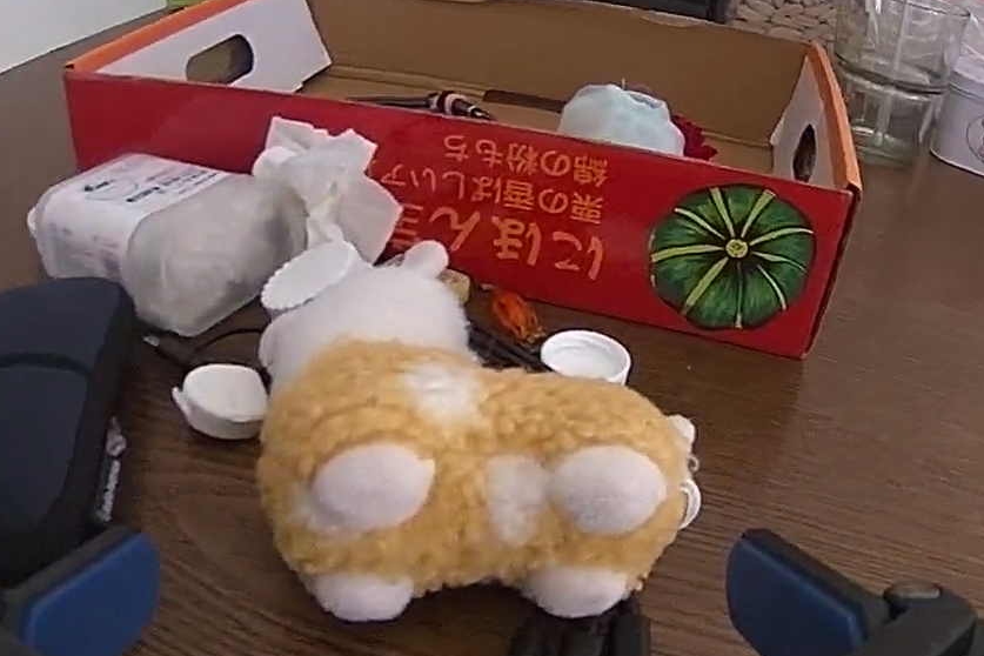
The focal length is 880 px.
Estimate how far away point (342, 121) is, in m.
0.318
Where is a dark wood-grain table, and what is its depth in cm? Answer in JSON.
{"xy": [970, 454], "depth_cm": 27.0}
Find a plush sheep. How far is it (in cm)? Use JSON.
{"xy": [463, 454], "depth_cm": 19.0}
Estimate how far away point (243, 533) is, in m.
0.233
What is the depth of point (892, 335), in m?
0.332
